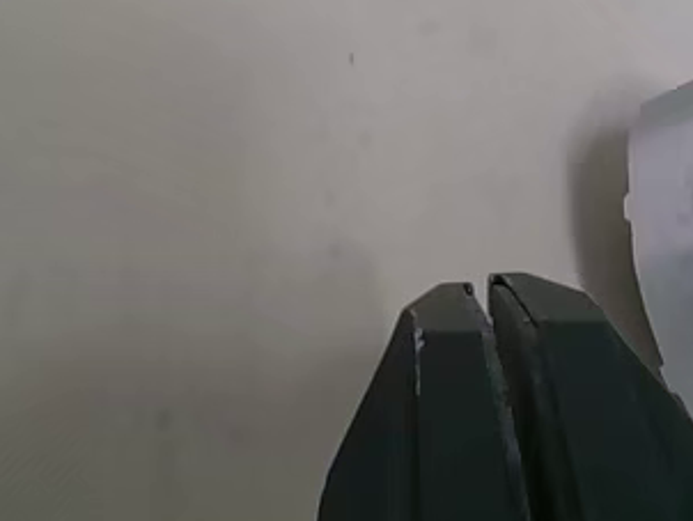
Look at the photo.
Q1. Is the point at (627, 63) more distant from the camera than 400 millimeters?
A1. Nope.

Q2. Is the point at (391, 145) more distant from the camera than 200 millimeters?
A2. Nope.

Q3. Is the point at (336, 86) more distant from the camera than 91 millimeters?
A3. Yep.

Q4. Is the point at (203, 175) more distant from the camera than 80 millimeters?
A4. Yep.

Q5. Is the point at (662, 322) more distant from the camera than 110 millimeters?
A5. Yep.

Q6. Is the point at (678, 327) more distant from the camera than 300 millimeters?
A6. Nope.

